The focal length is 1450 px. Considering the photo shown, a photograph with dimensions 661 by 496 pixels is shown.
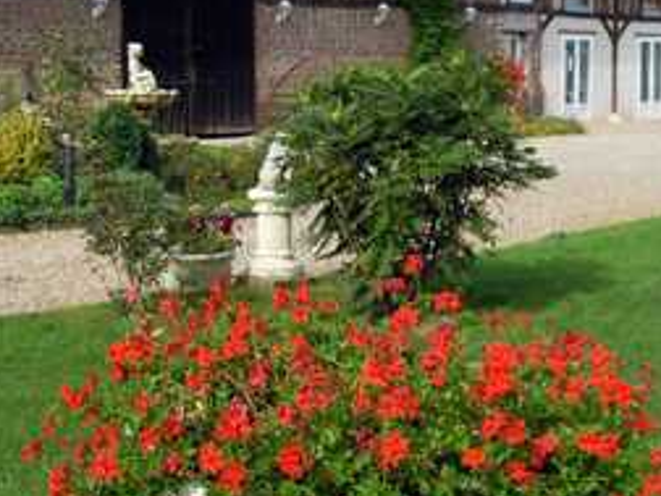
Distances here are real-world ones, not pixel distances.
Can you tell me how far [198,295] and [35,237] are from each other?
3.36 metres

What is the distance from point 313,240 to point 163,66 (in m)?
14.5

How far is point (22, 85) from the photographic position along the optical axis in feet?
66.2

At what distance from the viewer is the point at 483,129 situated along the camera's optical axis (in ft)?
27.4

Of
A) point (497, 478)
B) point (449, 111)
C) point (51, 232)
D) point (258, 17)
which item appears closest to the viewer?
point (497, 478)

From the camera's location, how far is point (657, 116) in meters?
32.8

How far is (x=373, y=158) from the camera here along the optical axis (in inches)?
328

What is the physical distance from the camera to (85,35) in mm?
21053

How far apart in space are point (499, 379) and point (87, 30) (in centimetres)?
1857

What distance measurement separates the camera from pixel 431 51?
1024 inches

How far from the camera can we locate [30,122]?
1442 cm

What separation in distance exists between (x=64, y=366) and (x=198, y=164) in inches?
289

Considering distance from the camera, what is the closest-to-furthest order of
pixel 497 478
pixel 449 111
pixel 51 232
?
pixel 497 478, pixel 449 111, pixel 51 232

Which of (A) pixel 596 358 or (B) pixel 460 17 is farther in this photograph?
(B) pixel 460 17

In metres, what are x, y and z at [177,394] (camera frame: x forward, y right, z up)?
(3.67, -0.39, -0.37)

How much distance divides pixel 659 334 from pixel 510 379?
5.22m

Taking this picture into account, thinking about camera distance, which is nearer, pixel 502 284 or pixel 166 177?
pixel 502 284

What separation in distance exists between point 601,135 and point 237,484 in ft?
78.1

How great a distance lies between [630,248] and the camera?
11617 millimetres

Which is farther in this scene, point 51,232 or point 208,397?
point 51,232

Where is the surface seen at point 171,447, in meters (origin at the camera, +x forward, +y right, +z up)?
(3.56, -0.39, -0.49)

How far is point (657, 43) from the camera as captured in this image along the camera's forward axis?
32.7m

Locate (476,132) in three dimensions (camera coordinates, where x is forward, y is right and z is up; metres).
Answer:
(8.34, 0.83, 0.66)
